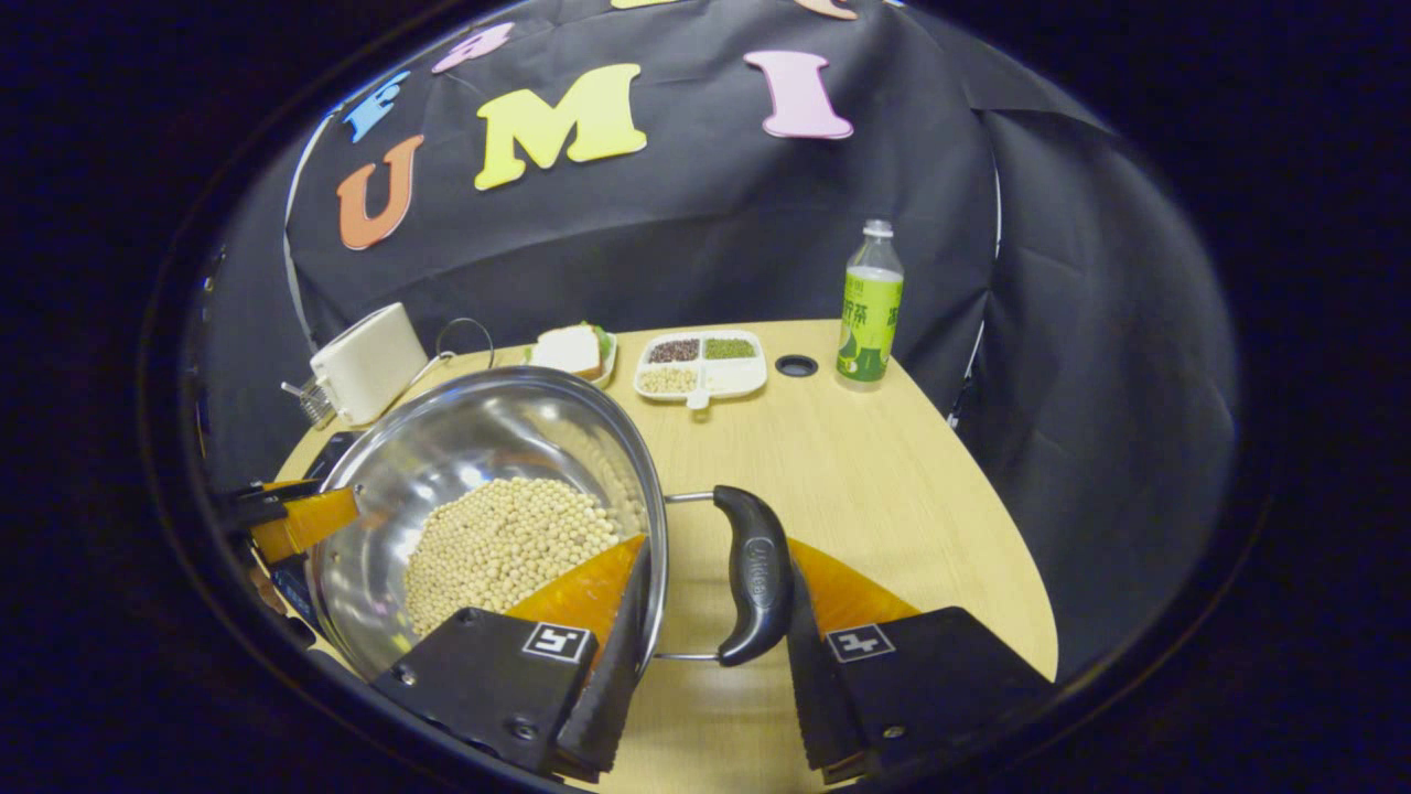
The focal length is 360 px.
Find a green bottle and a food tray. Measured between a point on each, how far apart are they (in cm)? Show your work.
Green bottle: pixel (874, 279), depth ≈ 30.4 cm
Food tray: pixel (728, 376), depth ≈ 42.0 cm
Offset across the image ≈ 17.4 cm
Depth offset = 42.0 − 30.4 = 11.6 cm
Total distance = √(offset across the image² + depth offset²) = √(17.4² + 11.6²) = 20.9 cm
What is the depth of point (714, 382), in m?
0.41
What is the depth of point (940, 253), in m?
0.56
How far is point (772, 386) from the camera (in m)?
0.42
